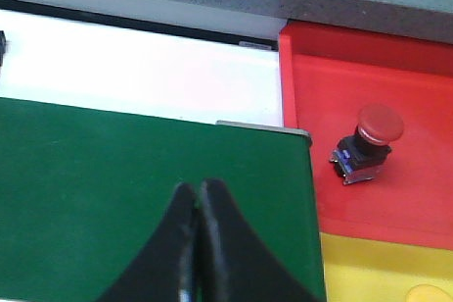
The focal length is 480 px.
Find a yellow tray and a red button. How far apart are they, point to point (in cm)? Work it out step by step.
Yellow tray: at (370, 275), depth ≈ 38.8 cm
Red button: at (381, 124), depth ≈ 39.7 cm
Gap in the image plane ≈ 12.0 cm
Depth gap = 39.7 - 38.8 = 0.9 cm
Distance = √(gap in the image plane² + depth gap²) = √(12.0² + 0.9²) = 12.0 cm
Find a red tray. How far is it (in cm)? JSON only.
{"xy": [441, 191], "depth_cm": 45.0}
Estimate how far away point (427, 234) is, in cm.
38.4
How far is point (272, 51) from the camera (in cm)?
55.8
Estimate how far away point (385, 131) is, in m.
0.393
